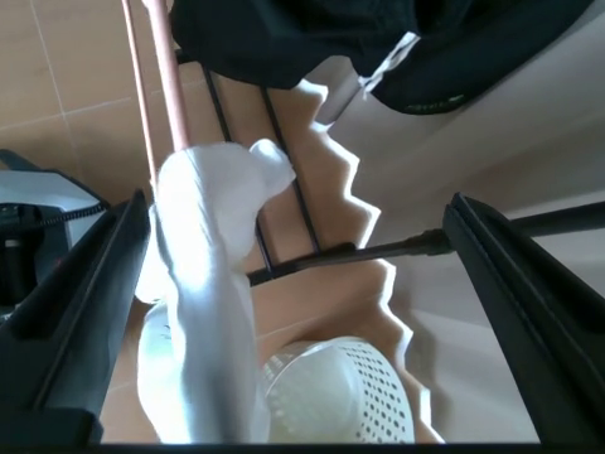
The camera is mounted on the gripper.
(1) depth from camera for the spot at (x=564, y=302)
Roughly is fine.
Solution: 4 in
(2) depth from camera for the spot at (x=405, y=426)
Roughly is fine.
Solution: 41 in
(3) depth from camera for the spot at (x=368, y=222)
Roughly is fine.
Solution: 54 in
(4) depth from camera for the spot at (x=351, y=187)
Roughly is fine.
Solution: 54 in
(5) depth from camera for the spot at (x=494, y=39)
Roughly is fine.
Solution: 24 in
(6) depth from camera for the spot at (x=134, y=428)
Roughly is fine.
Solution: 42 in
